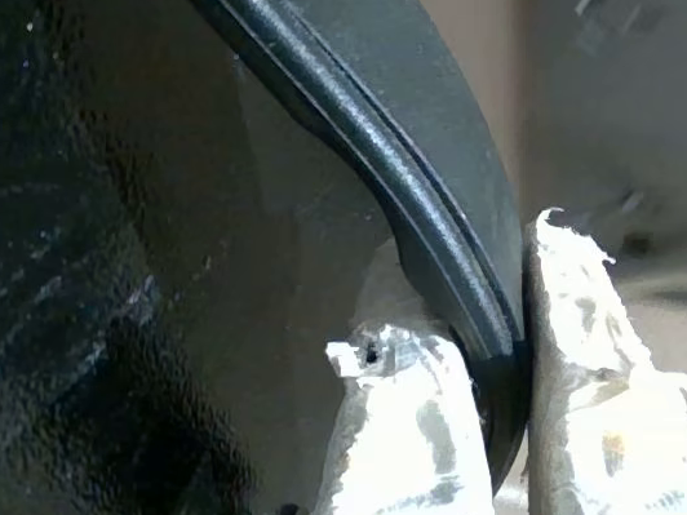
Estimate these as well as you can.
what depth is the spot at column 668, row 301 at
(in cm) Leave out the unit. Answer: 35.4
Please tell me the depth of the spot at column 585, row 141 as seen from the camera. (in cm) Leave out the unit. Answer: 31.4
how far the spot at column 628, row 30 from the spot at column 668, row 301
(in cm) Leave out the unit. Answer: 13.3
How far away from the viewer does the spot at column 628, row 30 sit, in cm? Leave out the unit. Answer: 27.4
Between the spot at column 652, row 38 and the spot at column 544, row 4, how far is it, in cm? Leave out the unit. Answer: 3.8
From the camera, how far is the spot at column 544, row 4, in cm? Leave out the unit. Answer: 28.2
Camera-to-spot at column 652, row 38 range, in cm? Leave out the unit. Answer: 27.2
